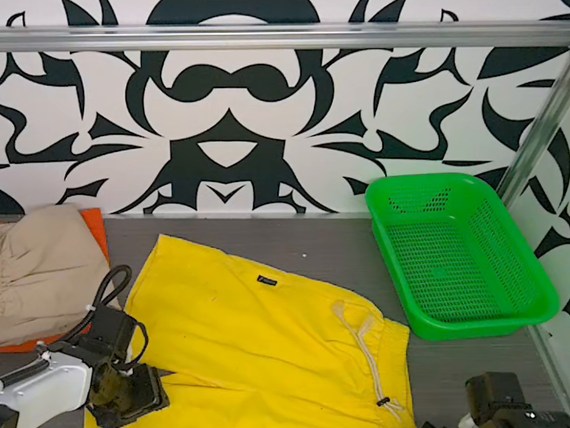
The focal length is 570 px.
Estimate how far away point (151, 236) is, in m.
1.210
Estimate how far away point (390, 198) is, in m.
1.213
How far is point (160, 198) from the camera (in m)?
1.255
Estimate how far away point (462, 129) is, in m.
1.140
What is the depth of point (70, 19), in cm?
95.4
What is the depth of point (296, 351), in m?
1.023
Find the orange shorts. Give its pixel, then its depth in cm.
(94, 216), 124.2 cm
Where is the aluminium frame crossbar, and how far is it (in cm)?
(103, 36), 97.1 cm
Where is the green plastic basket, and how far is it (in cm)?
(457, 262), 116.2 cm
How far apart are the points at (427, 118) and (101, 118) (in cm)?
63.8
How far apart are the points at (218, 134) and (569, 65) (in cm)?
63.4
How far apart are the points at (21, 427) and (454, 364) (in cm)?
76.9
